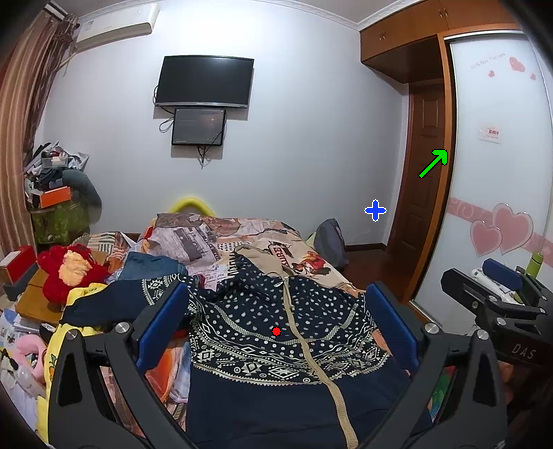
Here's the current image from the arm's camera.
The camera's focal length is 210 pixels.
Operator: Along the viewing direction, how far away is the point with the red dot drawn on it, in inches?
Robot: 17.3
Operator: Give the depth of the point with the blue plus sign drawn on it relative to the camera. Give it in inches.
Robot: 85.2
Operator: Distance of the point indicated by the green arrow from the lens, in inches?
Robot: 36.3
